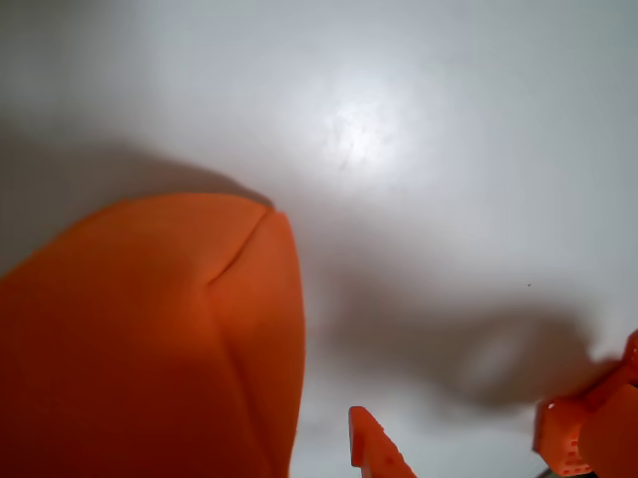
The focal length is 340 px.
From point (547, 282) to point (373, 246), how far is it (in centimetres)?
7.5

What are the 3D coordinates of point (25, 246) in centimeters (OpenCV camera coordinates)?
(-8.6, 0.1, 10.1)

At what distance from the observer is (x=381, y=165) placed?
0.10m

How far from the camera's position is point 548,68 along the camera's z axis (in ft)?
0.32

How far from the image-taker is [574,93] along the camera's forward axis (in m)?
0.10

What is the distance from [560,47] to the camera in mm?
95

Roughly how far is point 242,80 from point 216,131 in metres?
0.01

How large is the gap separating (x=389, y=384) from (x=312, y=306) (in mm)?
59

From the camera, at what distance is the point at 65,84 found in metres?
0.08

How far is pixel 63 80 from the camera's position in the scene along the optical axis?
8.3 cm

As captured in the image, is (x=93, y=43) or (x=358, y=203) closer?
(x=93, y=43)

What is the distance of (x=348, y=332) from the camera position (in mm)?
135

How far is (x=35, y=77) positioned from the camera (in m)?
0.08

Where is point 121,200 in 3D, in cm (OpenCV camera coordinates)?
(-5.5, -1.2, 9.8)

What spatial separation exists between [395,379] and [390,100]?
11.6cm

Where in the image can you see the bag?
(151, 349)

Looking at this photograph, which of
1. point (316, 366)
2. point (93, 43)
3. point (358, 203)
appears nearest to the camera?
point (93, 43)

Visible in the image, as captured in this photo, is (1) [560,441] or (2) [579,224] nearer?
(2) [579,224]
